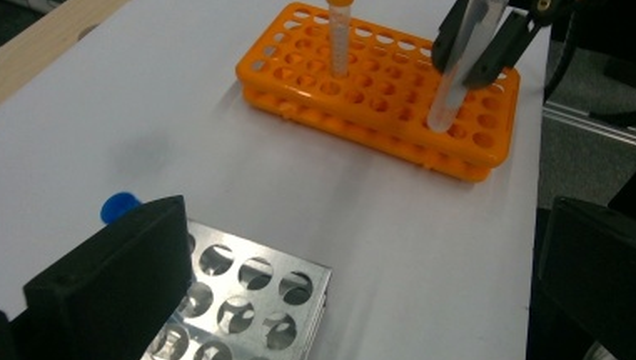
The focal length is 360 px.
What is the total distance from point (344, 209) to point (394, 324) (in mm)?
98

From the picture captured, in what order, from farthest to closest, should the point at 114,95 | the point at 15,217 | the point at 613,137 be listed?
the point at 613,137 → the point at 114,95 → the point at 15,217

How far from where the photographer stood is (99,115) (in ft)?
1.156

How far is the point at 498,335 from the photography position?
25.4cm

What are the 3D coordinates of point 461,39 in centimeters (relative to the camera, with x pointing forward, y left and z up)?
(17.1, -6.9, 6.8)

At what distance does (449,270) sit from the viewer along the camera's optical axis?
27.9cm

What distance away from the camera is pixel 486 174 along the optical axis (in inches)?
11.89

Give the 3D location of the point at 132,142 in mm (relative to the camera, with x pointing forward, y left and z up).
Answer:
(337, 169, 34)

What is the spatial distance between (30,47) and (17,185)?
8.59 inches

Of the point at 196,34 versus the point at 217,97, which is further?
the point at 196,34

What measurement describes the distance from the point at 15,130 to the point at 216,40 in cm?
21.1

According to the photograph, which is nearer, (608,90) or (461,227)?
(461,227)

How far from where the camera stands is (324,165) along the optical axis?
32.9 centimetres

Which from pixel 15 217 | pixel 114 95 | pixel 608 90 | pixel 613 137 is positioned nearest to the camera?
pixel 15 217

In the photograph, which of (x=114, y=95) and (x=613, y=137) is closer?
(x=114, y=95)

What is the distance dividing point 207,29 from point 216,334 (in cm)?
36.1

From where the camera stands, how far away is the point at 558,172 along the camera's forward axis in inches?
44.34

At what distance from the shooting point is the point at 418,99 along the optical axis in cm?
31.5

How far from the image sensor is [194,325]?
0.601ft

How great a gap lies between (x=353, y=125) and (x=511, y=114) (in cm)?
13.7

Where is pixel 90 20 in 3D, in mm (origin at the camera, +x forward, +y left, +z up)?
(462, 282, 199)

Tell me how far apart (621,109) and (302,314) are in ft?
5.251

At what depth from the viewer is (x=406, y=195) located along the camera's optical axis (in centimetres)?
31.4
